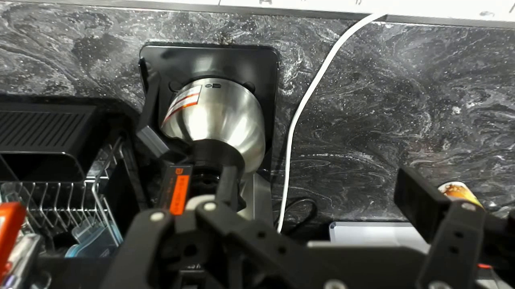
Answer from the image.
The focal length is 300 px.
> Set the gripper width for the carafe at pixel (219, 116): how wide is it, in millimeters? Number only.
161
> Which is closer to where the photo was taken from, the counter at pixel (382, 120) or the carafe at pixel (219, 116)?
carafe
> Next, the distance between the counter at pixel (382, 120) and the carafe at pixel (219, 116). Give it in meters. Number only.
0.34
